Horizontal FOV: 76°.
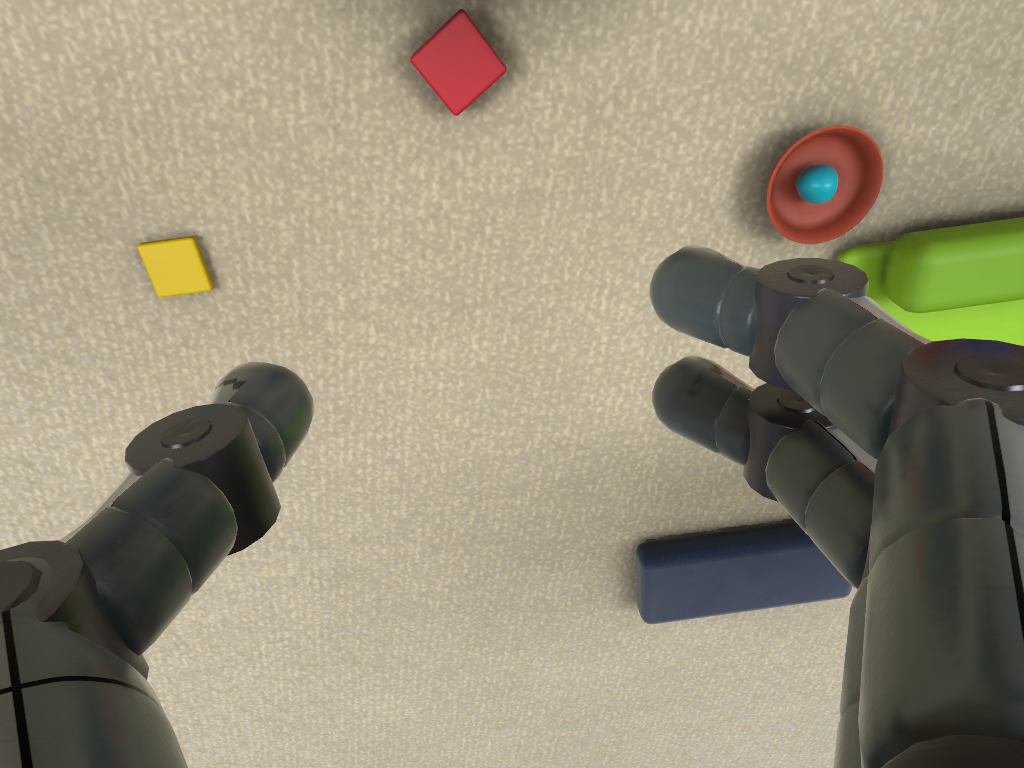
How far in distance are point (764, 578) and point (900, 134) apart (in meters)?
0.300

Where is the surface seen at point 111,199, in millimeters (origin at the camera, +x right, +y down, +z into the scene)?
(-202, -93, 331)

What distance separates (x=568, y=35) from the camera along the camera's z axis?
1.013 ft

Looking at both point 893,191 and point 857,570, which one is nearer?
point 857,570

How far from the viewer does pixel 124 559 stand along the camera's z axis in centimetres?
8.3

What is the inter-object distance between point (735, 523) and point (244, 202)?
383 millimetres

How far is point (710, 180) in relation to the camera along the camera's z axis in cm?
34.8

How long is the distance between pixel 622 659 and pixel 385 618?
200 millimetres

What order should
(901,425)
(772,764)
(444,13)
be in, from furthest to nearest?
1. (772,764)
2. (444,13)
3. (901,425)

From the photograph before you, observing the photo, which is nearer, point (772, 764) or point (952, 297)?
point (952, 297)

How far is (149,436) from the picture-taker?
103mm

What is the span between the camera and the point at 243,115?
0.316 meters

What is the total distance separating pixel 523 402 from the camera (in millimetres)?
411

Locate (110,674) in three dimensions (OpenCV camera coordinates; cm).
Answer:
(-4.1, 3.0, 6.7)

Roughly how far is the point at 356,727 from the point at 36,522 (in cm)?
30.4

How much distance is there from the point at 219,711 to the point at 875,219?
60.0cm

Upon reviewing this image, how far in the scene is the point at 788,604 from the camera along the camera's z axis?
0.489 metres

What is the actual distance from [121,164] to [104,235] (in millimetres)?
40

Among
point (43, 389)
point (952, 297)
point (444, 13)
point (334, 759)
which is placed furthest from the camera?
point (334, 759)

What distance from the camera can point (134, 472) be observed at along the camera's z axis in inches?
3.81

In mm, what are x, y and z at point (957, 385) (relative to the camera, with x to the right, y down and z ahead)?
(48, 0, 71)

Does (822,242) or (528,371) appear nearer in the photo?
(822,242)

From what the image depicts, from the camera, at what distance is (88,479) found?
416 millimetres
